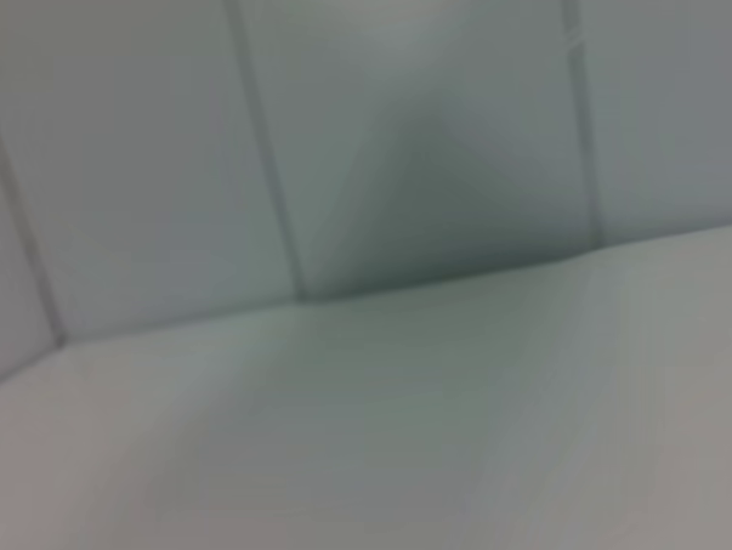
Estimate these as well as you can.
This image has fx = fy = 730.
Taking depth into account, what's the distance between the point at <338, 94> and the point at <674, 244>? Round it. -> 37 cm
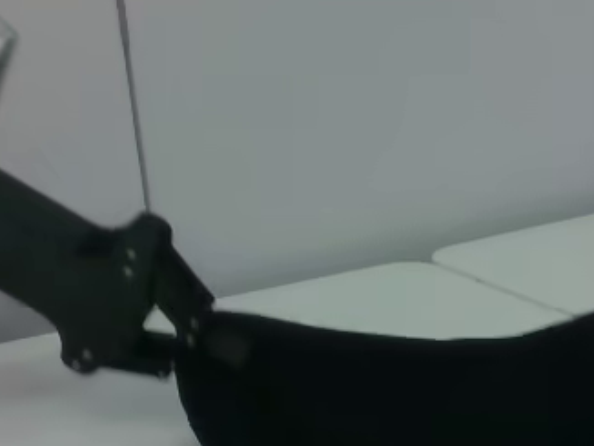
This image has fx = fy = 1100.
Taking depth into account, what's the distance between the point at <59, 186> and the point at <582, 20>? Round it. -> 43 cm
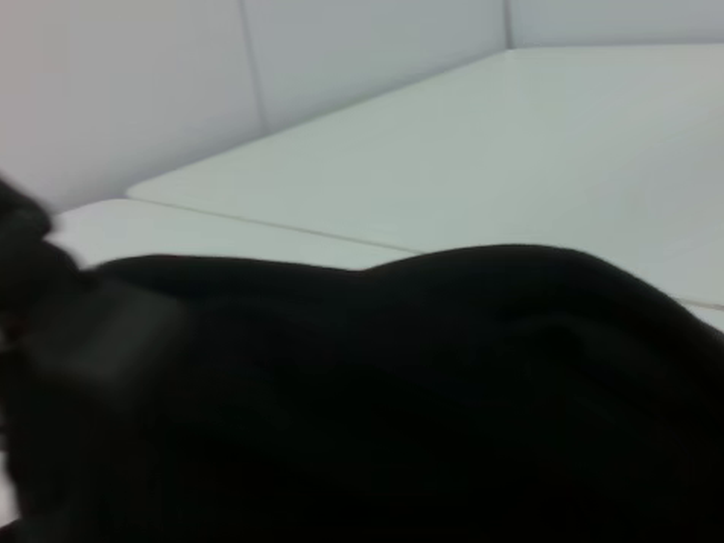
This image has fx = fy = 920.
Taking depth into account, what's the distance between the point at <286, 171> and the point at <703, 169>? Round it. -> 35 cm
